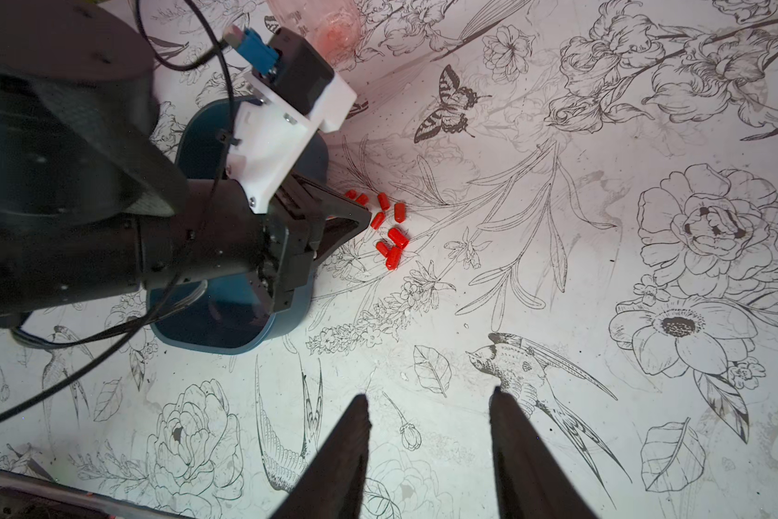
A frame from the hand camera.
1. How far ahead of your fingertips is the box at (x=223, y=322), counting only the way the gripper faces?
~21.4 cm
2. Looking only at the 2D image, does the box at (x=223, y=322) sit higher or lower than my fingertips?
Higher
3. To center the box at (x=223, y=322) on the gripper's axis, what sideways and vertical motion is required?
Left by 23.8 cm; down by 15.7 cm
